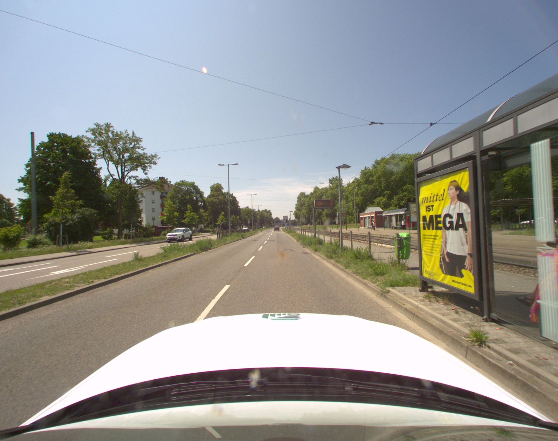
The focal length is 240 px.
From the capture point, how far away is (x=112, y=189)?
36950mm

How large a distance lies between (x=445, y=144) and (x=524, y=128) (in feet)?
4.03

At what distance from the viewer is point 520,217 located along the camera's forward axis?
4537 cm

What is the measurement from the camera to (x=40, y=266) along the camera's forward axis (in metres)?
11.4

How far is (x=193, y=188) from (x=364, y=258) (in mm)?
57930

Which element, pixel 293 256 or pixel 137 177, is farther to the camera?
pixel 137 177

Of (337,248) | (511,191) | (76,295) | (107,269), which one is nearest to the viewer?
(76,295)

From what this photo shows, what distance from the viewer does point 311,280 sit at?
21.9 ft

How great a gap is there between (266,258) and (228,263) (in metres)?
2.11

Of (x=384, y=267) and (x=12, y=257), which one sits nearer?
(x=384, y=267)

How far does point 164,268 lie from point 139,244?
2003cm

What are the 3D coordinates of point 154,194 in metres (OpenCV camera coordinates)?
(-39.13, -7.99, 74.50)

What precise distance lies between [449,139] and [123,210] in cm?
3659

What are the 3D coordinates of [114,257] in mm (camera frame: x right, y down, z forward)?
(-9830, 2168, 14052)

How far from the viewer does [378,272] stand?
19.8 ft

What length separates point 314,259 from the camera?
11.0 m

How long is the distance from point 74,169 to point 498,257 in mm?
40633

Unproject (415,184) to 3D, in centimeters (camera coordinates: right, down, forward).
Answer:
(256, -66, 444)

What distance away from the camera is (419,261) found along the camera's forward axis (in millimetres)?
4431

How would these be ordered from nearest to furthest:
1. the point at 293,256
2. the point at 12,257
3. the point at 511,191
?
the point at 293,256 → the point at 12,257 → the point at 511,191

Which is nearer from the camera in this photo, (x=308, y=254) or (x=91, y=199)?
(x=308, y=254)

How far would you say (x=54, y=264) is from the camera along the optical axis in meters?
11.5

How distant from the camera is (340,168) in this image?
1109 cm
